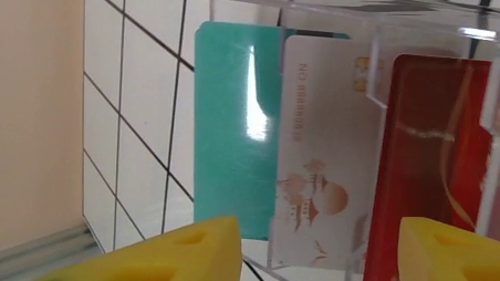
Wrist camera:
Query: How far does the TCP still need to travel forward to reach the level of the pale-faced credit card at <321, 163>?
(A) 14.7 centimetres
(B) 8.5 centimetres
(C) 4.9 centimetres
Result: C
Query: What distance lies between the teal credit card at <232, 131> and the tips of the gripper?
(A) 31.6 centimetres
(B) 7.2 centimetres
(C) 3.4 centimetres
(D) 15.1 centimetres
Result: B
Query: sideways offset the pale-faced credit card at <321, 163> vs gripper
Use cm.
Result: right 0.1 centimetres
